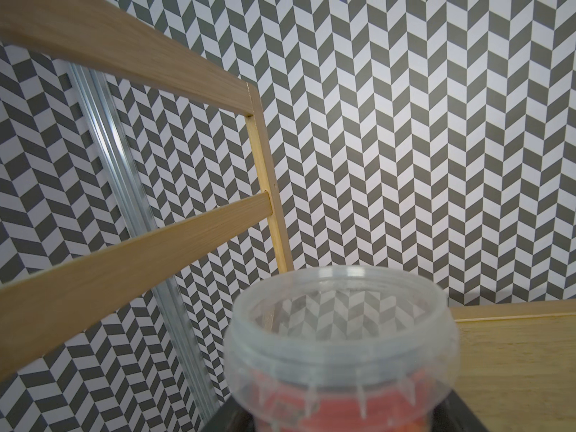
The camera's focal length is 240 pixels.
camera range to point column 340, row 53 - 36.0 cm.
distance point column 518, row 299 to point column 116, row 57 - 54.9 cm.
point column 116, row 57 depth - 10.9 cm.
